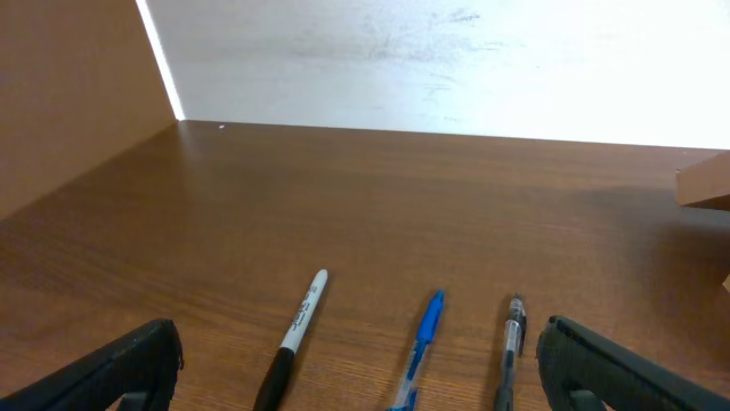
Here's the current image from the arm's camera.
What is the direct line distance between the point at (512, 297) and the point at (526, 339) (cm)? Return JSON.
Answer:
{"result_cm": 3.9}
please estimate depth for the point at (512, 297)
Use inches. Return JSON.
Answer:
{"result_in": 11.9}
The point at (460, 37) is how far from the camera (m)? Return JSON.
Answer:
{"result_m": 0.522}
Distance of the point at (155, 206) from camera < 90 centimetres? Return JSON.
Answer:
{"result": true}
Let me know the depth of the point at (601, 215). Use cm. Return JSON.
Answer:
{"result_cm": 39.8}
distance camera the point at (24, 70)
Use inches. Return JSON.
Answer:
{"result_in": 17.7}
